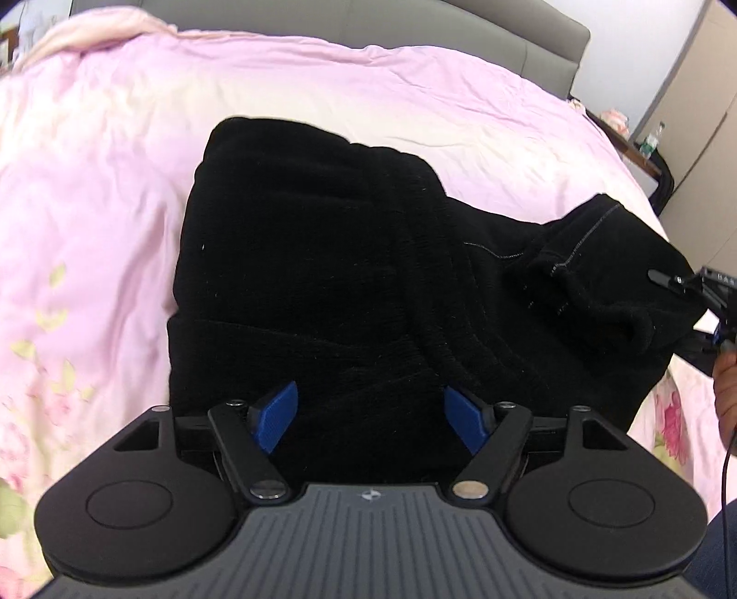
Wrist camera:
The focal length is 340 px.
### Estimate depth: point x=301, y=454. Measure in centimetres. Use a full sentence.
The estimated depth of point x=301, y=454 from the camera is 13.5 cm.

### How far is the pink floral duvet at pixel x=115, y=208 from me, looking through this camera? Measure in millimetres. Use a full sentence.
From where the picture was taken, the pink floral duvet at pixel x=115, y=208 is about 214 mm away.

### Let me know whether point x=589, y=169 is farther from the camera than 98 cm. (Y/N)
N.

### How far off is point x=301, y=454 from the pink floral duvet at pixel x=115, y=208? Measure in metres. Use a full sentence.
As the crow flies, the pink floral duvet at pixel x=115, y=208 to point x=301, y=454 is 0.244 m.

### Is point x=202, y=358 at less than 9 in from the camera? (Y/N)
Y.

